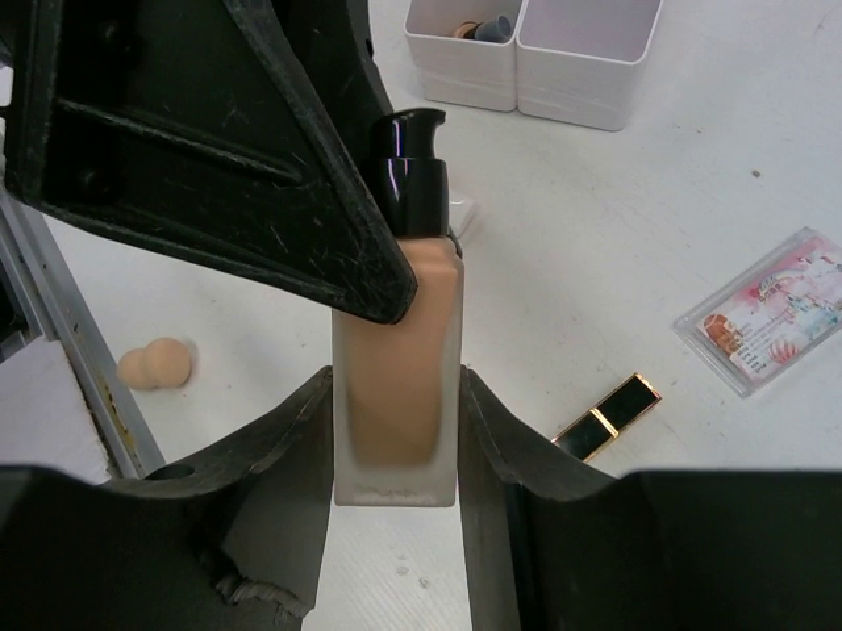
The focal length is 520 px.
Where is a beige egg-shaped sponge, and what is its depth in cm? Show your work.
Location: (162, 364)
Opposite edges: (152, 341), (156, 389)
Apparent size = √((156 − 152)² + (389 − 341)²) = 48 px
Actual size ≈ 3.6 cm
Depth = focal length × actual size ÷ apparent size = 520 × 3.6 ÷ 48 = 39.0 cm
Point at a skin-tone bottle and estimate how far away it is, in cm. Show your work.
Location: (396, 371)
Opposite edges: (391, 504), (404, 111)
Apparent size = √((404 − 391)² + (504 − 111)²) = 393 px
Actual size ≈ 9.9 cm
Depth = focal length × actual size ÷ apparent size = 520 × 9.9 ÷ 393 = 13.1 cm
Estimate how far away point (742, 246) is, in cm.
36.4
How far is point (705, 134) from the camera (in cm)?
40.5
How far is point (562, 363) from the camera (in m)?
0.356
